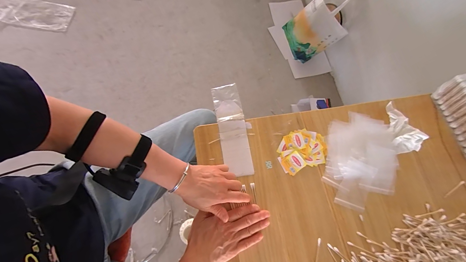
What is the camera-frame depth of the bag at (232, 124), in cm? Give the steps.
Opposite edges: (226, 84), (243, 176)
Actual size across the view ≈ 23.4 cm
Size in pixels = √((243 − 226)² + (176 − 84)²) = 94 px
Focal length ≈ 200 px
Distance from the camera = focal length × actual size / size in pixels = 200 × 23.4 / 94 = 49.8 cm
